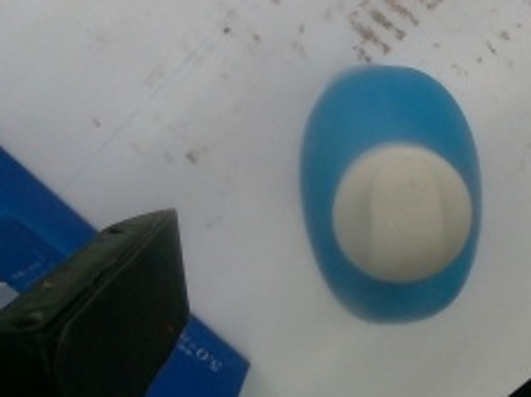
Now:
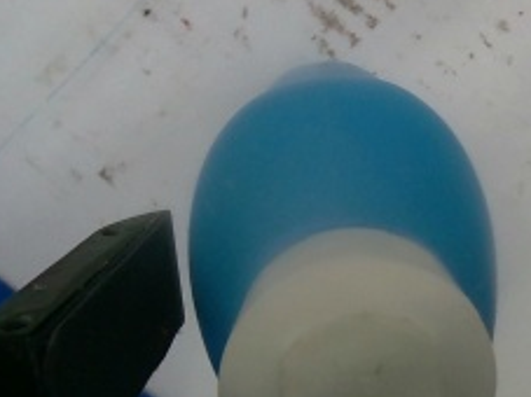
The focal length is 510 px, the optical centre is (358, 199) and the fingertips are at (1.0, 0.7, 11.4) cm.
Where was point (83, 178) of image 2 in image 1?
[173, 160]
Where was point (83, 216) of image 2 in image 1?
[172, 190]
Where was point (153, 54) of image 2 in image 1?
[230, 63]
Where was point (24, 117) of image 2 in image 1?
[131, 113]
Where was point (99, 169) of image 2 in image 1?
[186, 152]
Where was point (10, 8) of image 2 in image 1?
[125, 29]
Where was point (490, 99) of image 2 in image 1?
[495, 94]
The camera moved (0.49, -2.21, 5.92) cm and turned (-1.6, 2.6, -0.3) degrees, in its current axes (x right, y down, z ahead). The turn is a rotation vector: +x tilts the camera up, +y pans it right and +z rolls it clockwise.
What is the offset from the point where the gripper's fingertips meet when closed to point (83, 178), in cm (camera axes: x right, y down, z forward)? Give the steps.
In image 1: (173, 160)
Lens distortion: small
Corrected for the turn = (173, 160) rotated by (1.6, -2.6, 0.3) degrees = (146, 144)
Shift in x = 146 - 83 = 63 px
Pixels from centre = 146 - 358 = -212 px
Depth = (focal length · move right - pixels from centre · move ahead) / shift = (510 · 0.49 - (-212) · 5.92) / 63 = (249.9 - (-1255.04)) / 63 = 1504.94 / 63 = 23.9 cm
Right of the camera ≈ -13.0 cm
Down from the camera ≈ -1.0 cm
Offset = (right, down, depth) - fingertips = (-13.0, -1.0, 23.9) - (1.0, 0.7, 11.4) = (-14.0, -1.7, 12.5) cm
Would closing now pinch that exact spot? no
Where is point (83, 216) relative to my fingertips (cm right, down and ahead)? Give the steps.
In image 1: (172, 190)
Lens distortion: small
Corrected for the turn = (172, 190) rotated by (1.6, -2.6, 0.3) degrees = (145, 174)
Shift in x = 145 - 83 = 62 px
Pixels from centre = 145 - 358 = -213 px
Depth = (focal length · move right - pixels from centre · move ahead) / shift = (510 · 0.49 - (-213) · 5.92) / 62 = (249.9 - (-1260.96)) / 62 = 1510.86 / 62 = 24.4 cm
Right of the camera = (x - centre x) · depth / focal length = (83 - 358) · 24.4 / 510 = -13.2 cm
Down from the camera = (y - centre y) · depth / focal length = (216 - 199) · 24.4 / 510 = 0.8 cm
Offset = (right, down, depth) - fingertips = (-13.2, 0.8, 24.4) - (1.0, 0.7, 11.4) = (-14.2, 0.1, 13.0) cm
Would closing now pinch that exact spot? no
